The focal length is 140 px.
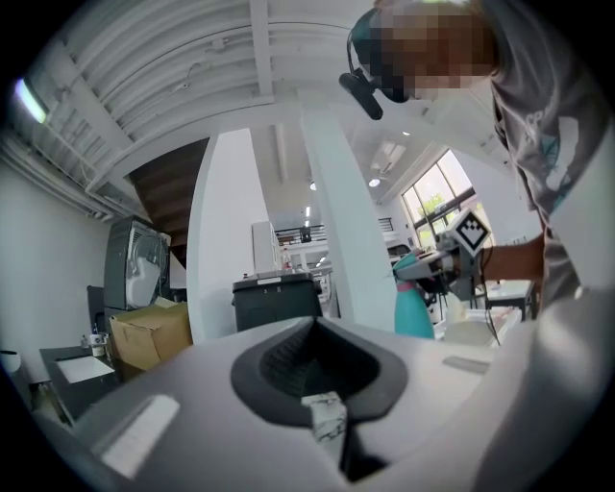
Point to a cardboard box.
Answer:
[144,333]

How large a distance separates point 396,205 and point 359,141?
403.8 cm

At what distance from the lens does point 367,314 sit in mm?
507

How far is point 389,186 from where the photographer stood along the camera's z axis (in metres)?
6.57

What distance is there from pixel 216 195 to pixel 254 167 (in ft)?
6.25

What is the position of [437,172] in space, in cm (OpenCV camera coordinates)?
(556.1, -319.1, 467.5)

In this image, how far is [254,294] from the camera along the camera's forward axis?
79.0cm

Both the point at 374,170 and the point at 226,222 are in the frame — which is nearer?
the point at 226,222

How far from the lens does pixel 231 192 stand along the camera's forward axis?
1.35m

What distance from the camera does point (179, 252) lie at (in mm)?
2001

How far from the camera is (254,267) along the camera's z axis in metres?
1.84

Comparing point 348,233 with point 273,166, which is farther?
point 273,166

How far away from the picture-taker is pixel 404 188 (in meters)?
6.50

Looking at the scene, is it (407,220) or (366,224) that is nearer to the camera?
(366,224)

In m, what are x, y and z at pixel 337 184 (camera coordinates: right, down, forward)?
(0.132, -0.290, 0.655)

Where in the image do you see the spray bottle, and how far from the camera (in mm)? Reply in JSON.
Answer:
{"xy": [414, 306], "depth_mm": 227}

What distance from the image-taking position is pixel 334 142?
0.74m

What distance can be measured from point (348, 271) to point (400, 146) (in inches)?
263.70

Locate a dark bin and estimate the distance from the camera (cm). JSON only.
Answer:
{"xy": [275, 300], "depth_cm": 79.2}

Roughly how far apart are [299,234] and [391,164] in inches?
213.15
